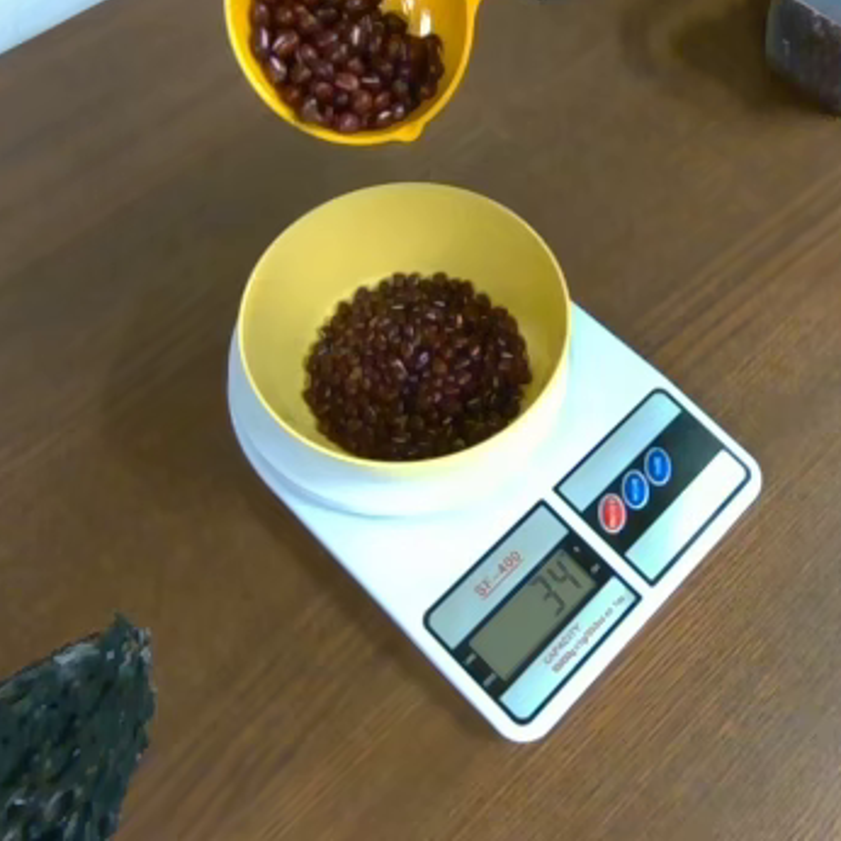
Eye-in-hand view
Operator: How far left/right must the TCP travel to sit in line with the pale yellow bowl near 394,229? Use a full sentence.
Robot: Taken left-right from the claw, the pale yellow bowl near 394,229 is located 5.5 centimetres left.
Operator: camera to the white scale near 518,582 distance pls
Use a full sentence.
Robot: From the viewpoint of this photo, the white scale near 518,582 is 30.8 centimetres away.
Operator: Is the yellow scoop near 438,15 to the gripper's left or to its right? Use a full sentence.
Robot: To grasp the yellow scoop near 438,15, the jaws have to slide left.
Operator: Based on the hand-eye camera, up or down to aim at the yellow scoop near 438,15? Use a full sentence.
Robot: The gripper, to aim squarely at the yellow scoop near 438,15, must move in the image up.
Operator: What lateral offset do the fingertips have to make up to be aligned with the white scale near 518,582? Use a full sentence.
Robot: The lateral move that lines the hand up with the white scale near 518,582 is 0.3 centimetres left.
